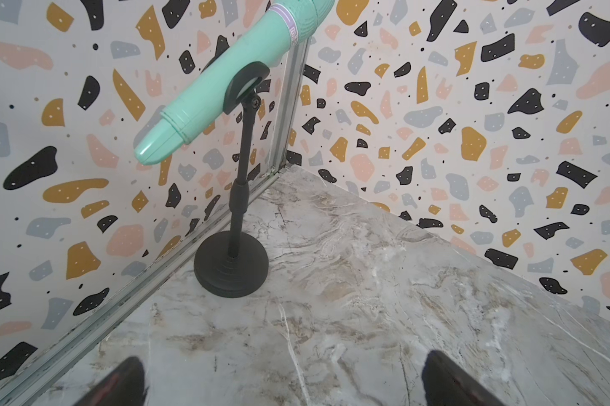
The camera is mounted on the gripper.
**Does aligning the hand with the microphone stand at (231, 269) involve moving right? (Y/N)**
N.

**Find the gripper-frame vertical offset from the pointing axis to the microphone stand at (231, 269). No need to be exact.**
Down 0.18 meters.

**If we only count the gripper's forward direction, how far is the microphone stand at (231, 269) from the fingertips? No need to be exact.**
0.27 meters.

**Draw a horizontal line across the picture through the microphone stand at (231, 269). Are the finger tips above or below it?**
Below.

